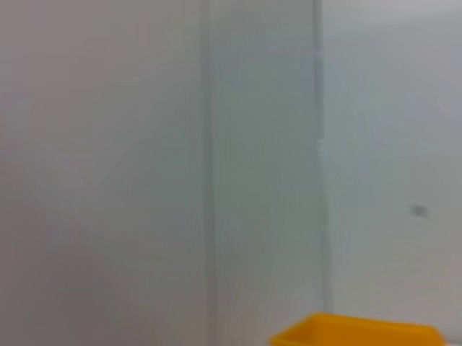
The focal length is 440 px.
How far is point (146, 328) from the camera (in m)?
0.573
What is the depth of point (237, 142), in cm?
74.6
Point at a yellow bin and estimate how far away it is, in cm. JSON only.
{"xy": [323, 329], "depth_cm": 70.7}
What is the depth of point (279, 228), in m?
0.832
